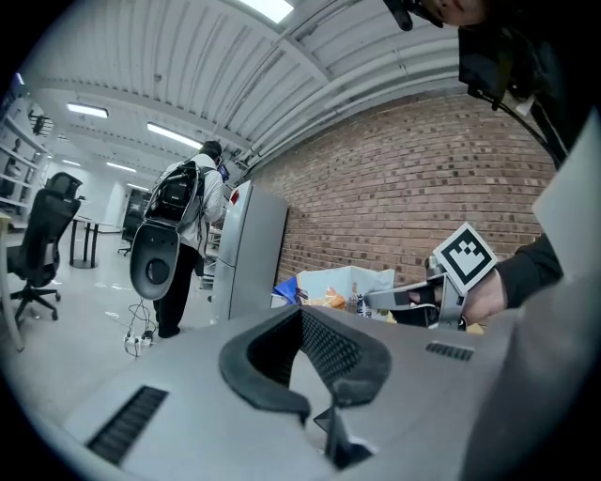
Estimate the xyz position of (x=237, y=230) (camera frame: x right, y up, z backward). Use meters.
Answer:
(-0.592, 0.069, -1.268)

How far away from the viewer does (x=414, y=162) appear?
0.818 meters

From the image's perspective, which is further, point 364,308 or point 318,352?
point 364,308

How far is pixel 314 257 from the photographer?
1.343m

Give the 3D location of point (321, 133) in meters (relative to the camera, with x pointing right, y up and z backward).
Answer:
(0.281, 1.374, -1.619)

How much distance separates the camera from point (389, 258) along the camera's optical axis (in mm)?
876

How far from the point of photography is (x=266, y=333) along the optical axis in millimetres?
69

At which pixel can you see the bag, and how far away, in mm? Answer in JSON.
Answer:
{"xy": [343, 285], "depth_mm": 213}

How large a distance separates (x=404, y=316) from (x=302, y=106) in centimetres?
196.0

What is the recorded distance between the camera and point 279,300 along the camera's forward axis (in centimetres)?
154.3

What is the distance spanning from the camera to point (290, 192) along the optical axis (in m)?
1.819

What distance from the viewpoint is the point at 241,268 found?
4.299 ft

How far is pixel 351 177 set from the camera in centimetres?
120.5

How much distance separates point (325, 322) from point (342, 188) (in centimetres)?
133.8

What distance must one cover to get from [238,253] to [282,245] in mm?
587

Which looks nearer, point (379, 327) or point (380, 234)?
point (379, 327)

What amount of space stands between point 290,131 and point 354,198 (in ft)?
4.546
